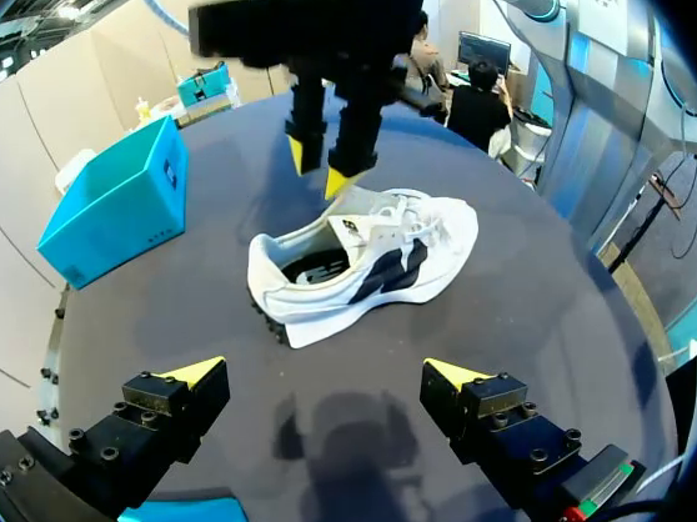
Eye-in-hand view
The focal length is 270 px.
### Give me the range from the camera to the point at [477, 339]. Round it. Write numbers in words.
eleven inches

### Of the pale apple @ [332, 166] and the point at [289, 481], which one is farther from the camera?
can't see any pale apple

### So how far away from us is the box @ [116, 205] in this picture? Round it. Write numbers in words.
eleven inches

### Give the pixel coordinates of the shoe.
[366, 264]

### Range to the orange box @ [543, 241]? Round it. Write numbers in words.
not visible

